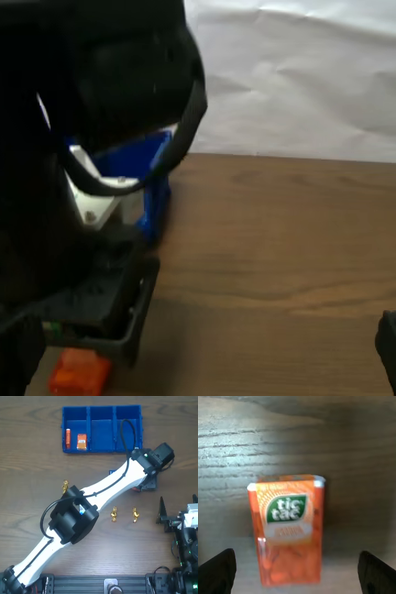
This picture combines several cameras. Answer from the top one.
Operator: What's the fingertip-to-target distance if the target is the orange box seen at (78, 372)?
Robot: 20cm
